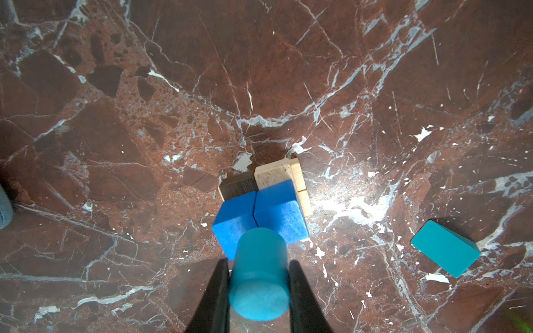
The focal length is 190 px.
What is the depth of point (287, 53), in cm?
14.5
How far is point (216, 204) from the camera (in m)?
0.190
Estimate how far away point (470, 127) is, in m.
0.156
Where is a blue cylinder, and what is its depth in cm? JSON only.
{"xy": [259, 294], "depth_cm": 8.2}
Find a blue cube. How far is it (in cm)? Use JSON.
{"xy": [278, 215], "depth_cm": 12.2}
